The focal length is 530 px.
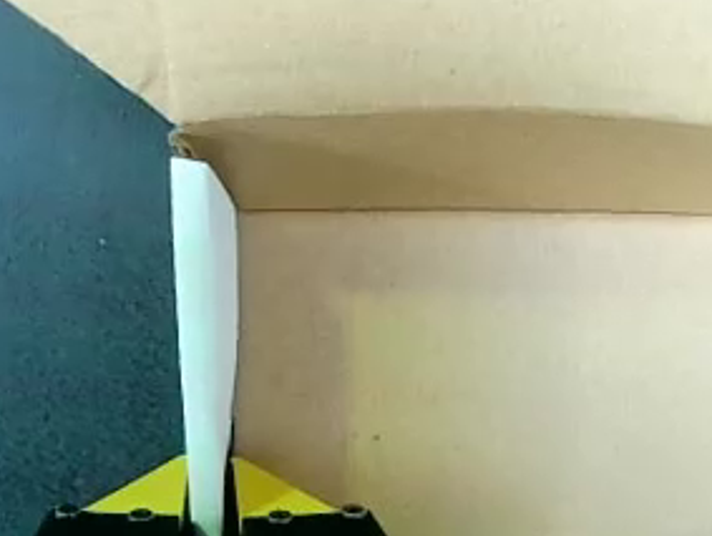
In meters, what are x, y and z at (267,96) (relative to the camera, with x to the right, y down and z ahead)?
(-0.011, -0.023, 0.068)

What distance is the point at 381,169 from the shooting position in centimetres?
8.8

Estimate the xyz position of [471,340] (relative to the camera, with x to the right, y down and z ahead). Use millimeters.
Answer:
(24, 14, 105)

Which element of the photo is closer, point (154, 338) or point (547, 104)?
point (547, 104)

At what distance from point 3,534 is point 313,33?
147mm

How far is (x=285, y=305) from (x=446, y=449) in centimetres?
4.5

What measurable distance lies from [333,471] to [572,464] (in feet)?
0.167

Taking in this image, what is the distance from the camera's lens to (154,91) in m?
0.068

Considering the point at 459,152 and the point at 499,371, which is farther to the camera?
the point at 499,371

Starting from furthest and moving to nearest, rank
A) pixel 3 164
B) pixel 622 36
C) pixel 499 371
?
pixel 3 164 → pixel 499 371 → pixel 622 36

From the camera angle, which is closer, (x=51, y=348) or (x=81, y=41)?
(x=81, y=41)

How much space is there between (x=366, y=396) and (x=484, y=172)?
4.9cm

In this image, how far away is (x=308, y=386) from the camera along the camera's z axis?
10.7 centimetres

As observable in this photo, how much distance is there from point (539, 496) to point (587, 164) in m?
0.065

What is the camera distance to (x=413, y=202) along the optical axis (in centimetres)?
10.4

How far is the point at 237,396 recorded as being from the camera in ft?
0.356

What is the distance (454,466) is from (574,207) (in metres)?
0.057

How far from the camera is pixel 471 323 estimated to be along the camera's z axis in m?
0.106

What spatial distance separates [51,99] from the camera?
0.412ft

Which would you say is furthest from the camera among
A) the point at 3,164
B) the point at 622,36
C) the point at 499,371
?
the point at 3,164

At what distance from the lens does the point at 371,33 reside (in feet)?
0.207

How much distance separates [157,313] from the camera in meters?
0.115

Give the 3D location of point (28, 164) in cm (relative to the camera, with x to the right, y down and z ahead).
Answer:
(-8.8, -2.9, 12.4)
